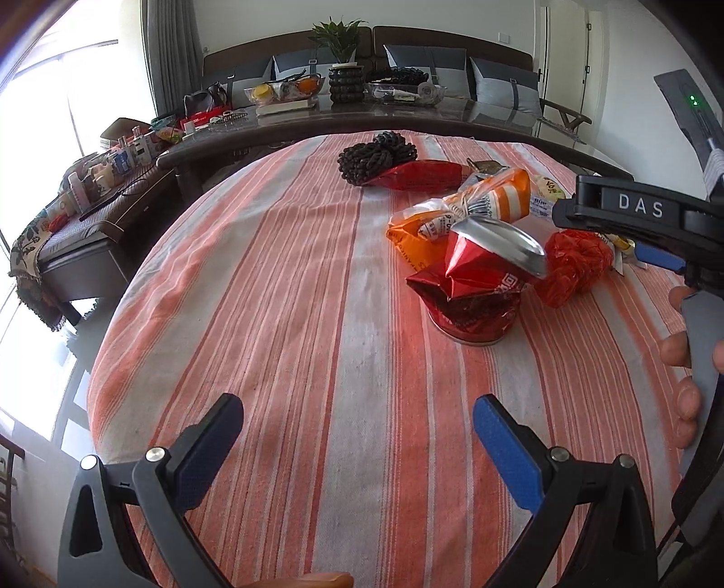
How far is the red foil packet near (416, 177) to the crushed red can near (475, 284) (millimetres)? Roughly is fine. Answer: Roughly 160 mm.
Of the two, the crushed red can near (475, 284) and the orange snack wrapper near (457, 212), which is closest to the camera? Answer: The crushed red can.
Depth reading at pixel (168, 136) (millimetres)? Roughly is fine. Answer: Roughly 879 mm.
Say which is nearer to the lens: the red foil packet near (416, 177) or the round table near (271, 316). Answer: The round table.
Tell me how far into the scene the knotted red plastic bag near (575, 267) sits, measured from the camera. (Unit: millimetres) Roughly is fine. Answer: Roughly 138 mm.
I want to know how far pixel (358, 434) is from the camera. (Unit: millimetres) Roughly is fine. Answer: Roughly 113 mm.
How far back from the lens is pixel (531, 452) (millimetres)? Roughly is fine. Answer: Roughly 66 mm.
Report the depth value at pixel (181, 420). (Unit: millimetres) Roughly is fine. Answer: Roughly 113 mm.
